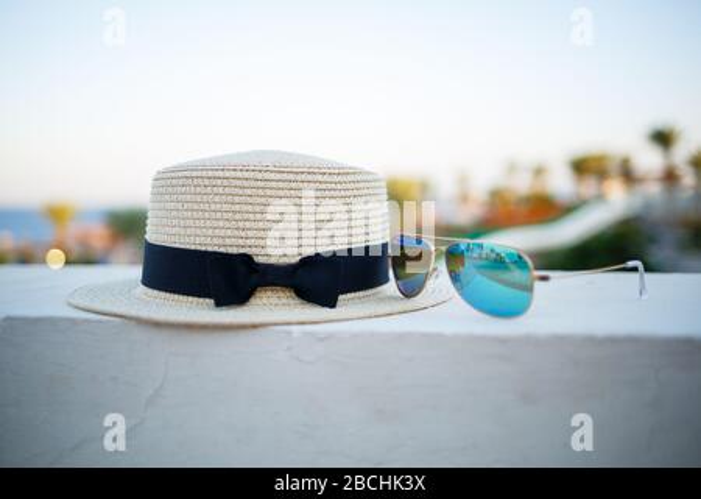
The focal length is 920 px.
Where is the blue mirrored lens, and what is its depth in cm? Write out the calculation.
Pixel: (491, 278)
Opposite edges: (446, 251), (531, 300)
Size in pixels = sqrt((531 - 446)^2 + (300 - 251)^2) = 98 px
True size: about 7.2 cm
Distance = focal length * true size / size in pixels = 920 * 7.2 / 98 = 67.6 cm
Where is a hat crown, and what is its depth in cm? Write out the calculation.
Pixel: (268, 205)
Opposite edges: (150, 205), (383, 208)
Size in pixels = sqrt((383 - 150)^2 + (208 - 205)^2) = 233 px
True size: about 17.5 cm
Distance = focal length * true size / size in pixels = 920 * 17.5 / 233 = 69.1 cm
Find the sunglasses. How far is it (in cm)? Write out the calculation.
Pixel: (480, 272)
Opposite edges: (393, 262), (645, 290)
Size in pixels = sqrt((645 - 393)^2 + (290 - 262)^2) = 254 px
True size: about 18.8 cm
Distance = focal length * true size / size in pixels = 920 * 18.8 / 254 = 68.1 cm
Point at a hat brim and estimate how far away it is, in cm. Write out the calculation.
Pixel: (246, 314)
Opposite edges: (69, 301), (449, 298)
Size in pixels = sqrt((449 - 69)^2 + (301 - 298)^2) = 380 px
True size: about 28.0 cm
Distance = focal length * true size / size in pixels = 920 * 28.0 / 380 = 67.8 cm
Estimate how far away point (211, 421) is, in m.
0.645
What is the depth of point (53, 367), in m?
0.672
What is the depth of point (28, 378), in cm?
67.7
